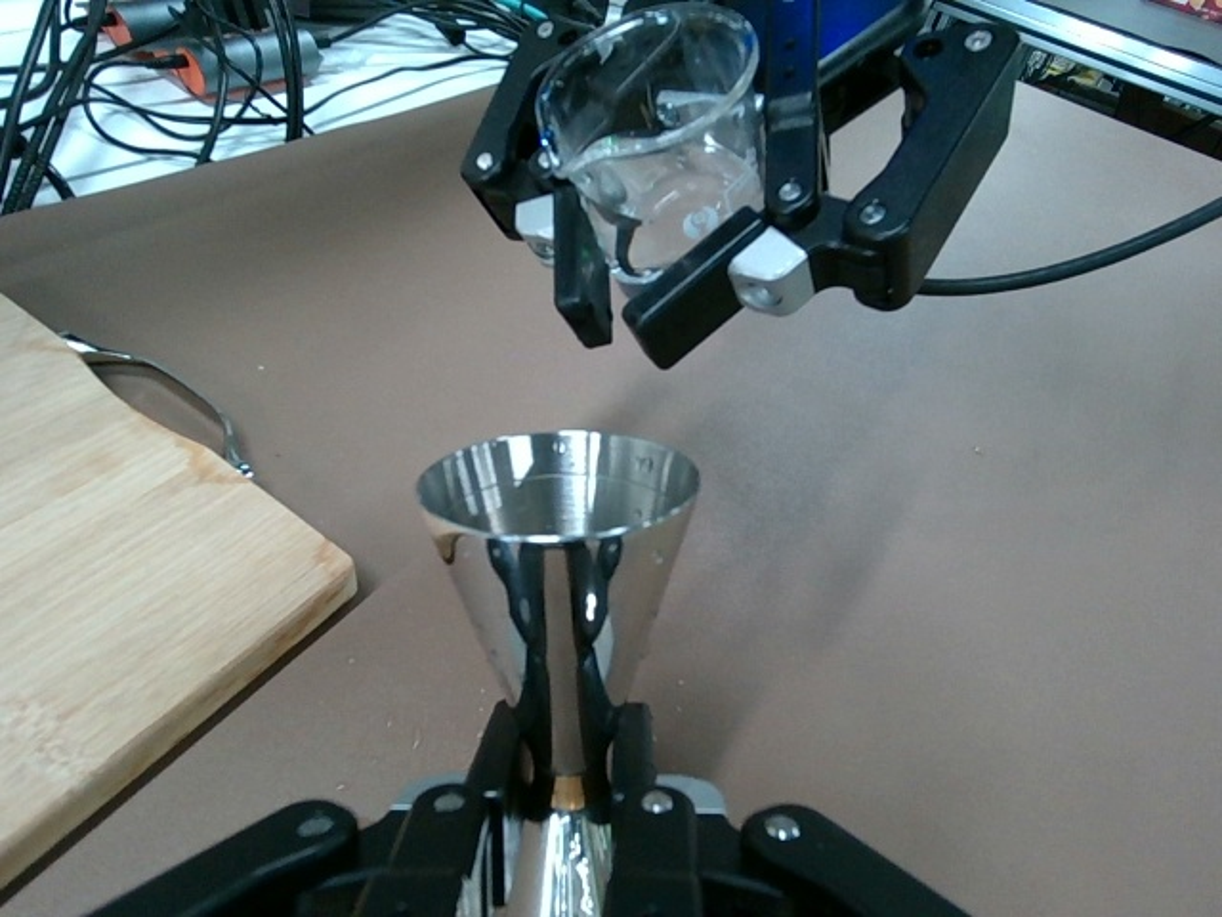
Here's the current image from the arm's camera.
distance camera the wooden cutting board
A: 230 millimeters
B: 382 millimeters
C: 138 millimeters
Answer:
A
